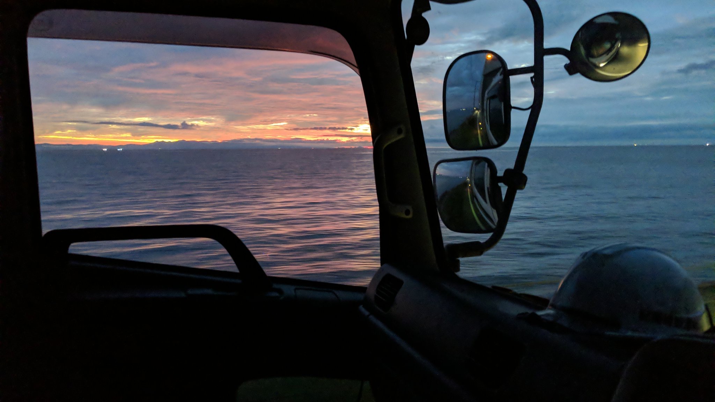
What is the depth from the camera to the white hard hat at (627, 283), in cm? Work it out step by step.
Opposite edges: (553, 296), (705, 310)
Real size across the view ≈ 31.0 cm
Size in pixels = √((705 − 553)² + (310 − 296)²) = 153 px
Focal length ≈ 510 px
Distance = focal length × real size ÷ size in pixels = 510 × 31.0 ÷ 153 = 103.3 cm
